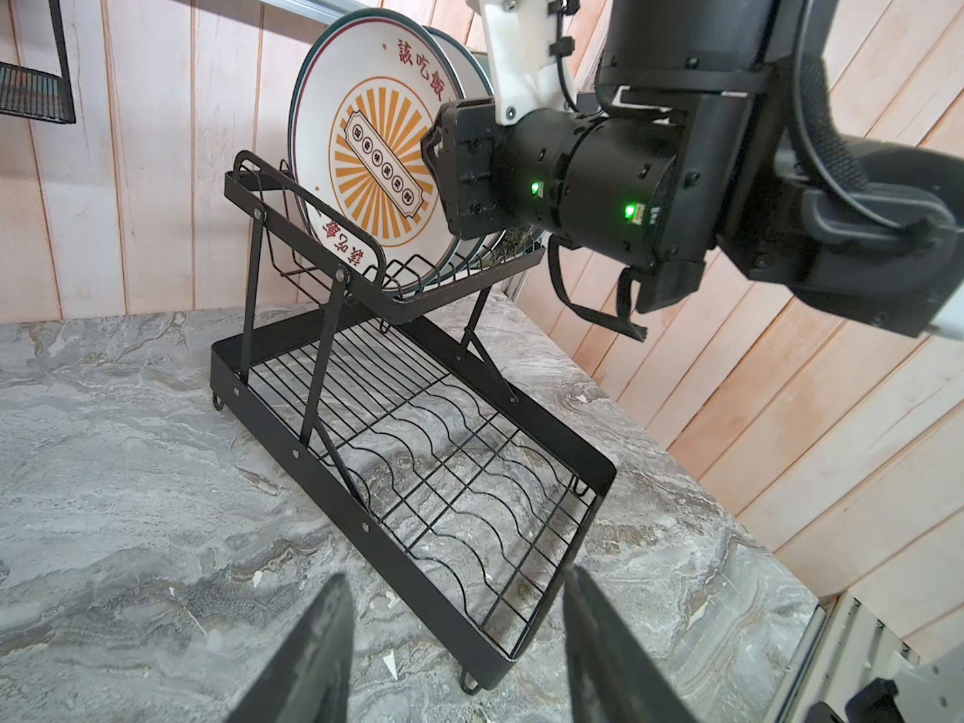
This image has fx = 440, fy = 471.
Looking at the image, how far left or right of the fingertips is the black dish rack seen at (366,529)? About 7.5cm to the left, I think.
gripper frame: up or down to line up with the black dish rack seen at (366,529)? It's down.
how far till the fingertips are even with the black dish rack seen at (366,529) 21.1cm along the approach axis.
